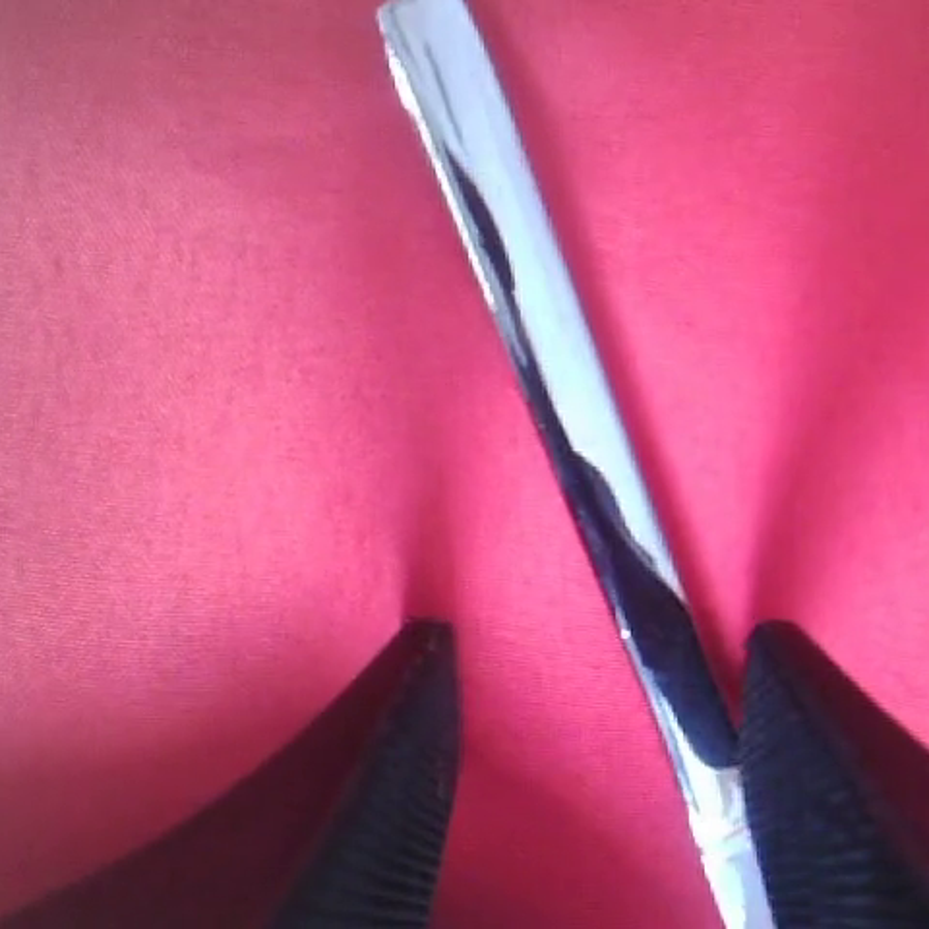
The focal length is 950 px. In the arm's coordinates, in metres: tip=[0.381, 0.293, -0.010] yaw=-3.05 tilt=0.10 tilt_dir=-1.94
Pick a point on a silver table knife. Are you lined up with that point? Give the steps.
Silver table knife: at (542, 388)
Spot straight below the gripper: (606, 683)
Offset right in the picture ≈ -0.010 m
Offset up in the picture ≈ 0.038 m
Picture right, in the arm's axes = (cos(yaw), sin(yaw)) = (cos(-3.05), sin(-3.05)) = (-0.996, -0.091)
Picture up, in the arm's axes = (-sin(yaw), cos(yaw)) = (0.091, -0.996)
Move = offset right × picture right + offset up × picture up = -0.010 × (-0.996, -0.091) + 0.038 × (0.091, -0.996) = (0.013, -0.037) m
Goal = tip + move = (0.381, 0.293) + (0.013, -0.037) = (0.394, 0.256) m
Length of the move = √(0.013² + (-0.037)²) = 0.039 m
Lined up (within 0.02 m)? 0.039 ≥ 0.02, so no
